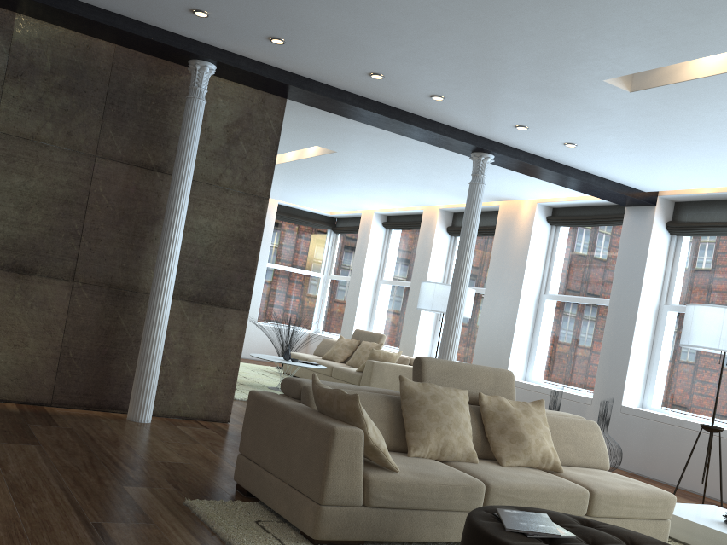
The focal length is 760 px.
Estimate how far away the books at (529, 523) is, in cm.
322.3
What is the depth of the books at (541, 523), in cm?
322.0
